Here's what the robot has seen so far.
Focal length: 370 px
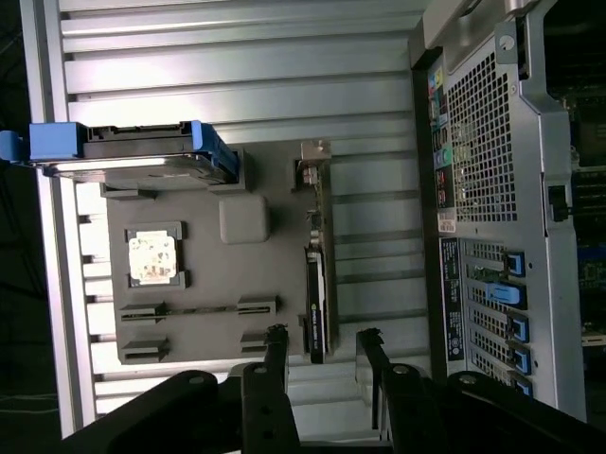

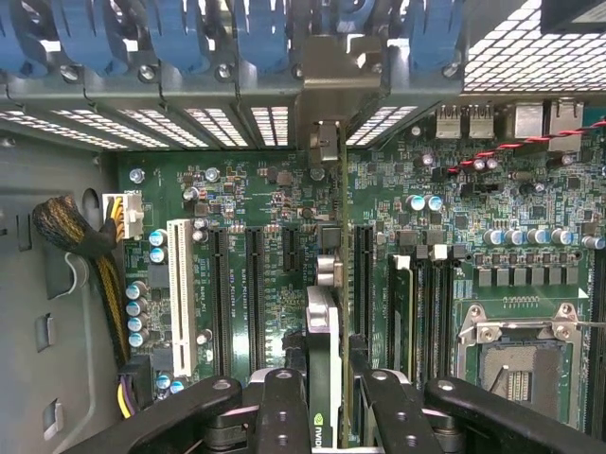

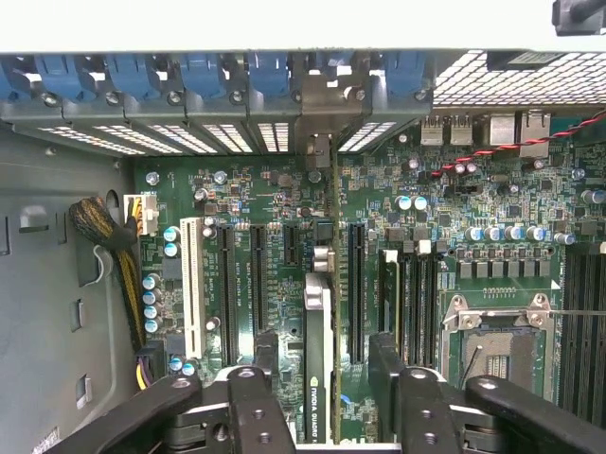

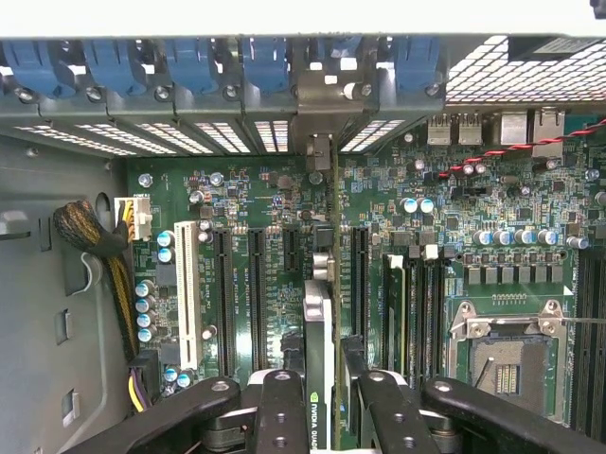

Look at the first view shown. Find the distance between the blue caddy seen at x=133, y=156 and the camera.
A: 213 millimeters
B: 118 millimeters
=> A
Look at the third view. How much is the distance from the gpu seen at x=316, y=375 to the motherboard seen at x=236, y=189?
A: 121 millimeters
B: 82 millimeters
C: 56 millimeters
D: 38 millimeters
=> A
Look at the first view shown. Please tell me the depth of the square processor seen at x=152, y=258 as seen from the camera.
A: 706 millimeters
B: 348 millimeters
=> B
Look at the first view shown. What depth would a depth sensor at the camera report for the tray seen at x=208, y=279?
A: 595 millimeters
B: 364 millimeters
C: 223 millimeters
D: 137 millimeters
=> B
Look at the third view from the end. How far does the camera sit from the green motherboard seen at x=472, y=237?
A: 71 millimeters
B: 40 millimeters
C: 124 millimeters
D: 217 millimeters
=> D
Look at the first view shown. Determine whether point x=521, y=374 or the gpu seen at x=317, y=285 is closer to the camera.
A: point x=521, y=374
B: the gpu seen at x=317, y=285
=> A
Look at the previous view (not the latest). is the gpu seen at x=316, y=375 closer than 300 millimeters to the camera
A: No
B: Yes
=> B
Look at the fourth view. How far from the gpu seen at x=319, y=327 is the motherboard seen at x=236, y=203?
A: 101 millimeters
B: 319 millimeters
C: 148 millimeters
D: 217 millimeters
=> A
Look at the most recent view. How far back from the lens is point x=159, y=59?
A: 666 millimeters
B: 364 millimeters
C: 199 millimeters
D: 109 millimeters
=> D
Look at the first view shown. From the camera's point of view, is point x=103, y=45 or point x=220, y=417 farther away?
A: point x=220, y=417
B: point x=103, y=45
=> B
